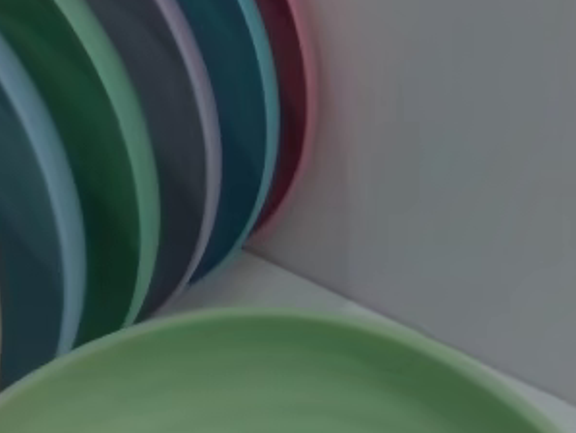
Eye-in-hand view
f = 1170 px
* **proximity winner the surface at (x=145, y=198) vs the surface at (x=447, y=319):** the surface at (x=145, y=198)
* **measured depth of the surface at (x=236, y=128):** 44.7 centimetres
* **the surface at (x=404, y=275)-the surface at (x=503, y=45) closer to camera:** the surface at (x=503, y=45)
